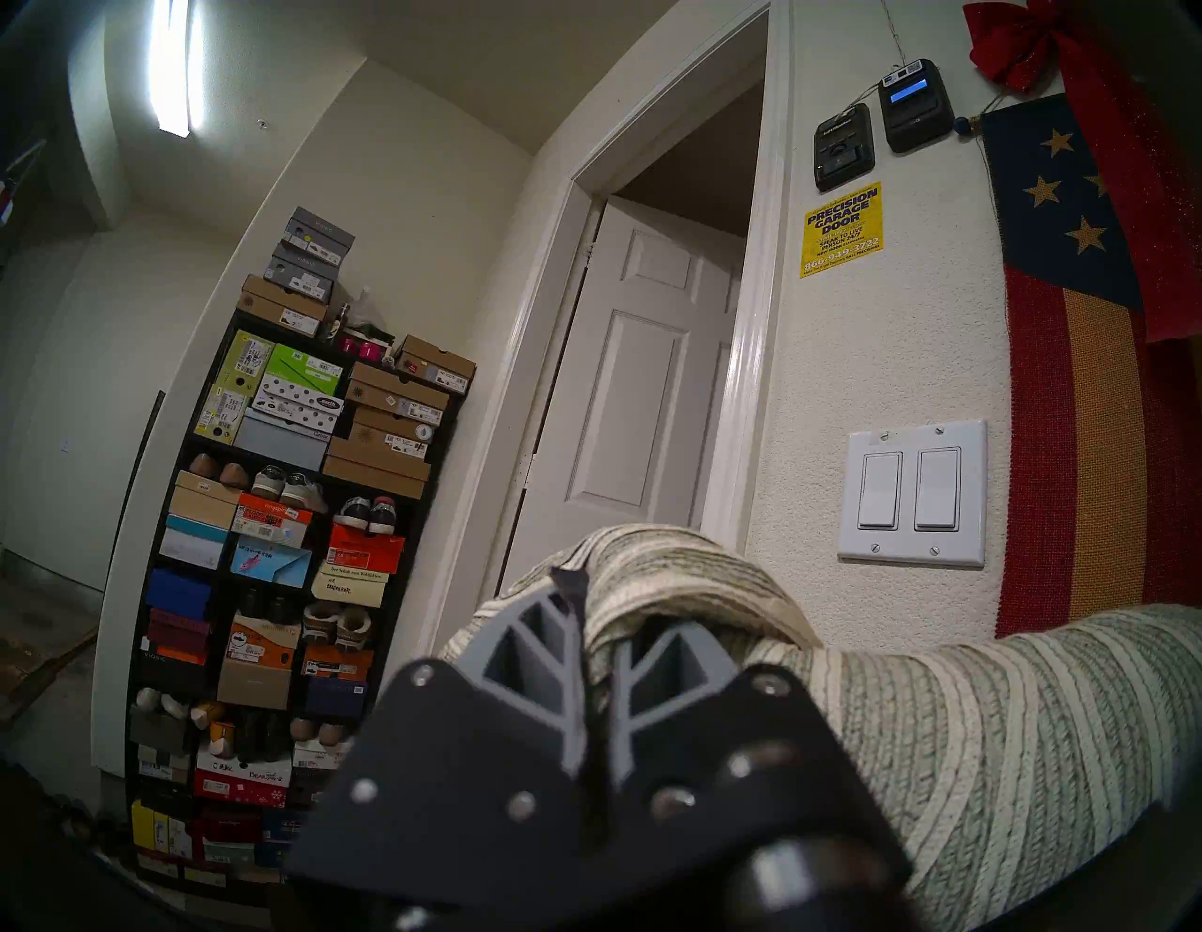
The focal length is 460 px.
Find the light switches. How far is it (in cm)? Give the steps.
Pixel: (909, 496)
Edges: (843, 491), (986, 494)
Size in pixels = √((986 − 843)² + (494 − 491)²) = 143 px
Physical size ≈ 11.1 cm
Depth = focal length × physical size / size in pixels = 460 × 11.1 / 143 = 35.7 cm
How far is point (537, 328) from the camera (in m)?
1.316
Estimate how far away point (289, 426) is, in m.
1.214
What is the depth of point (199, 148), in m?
2.233
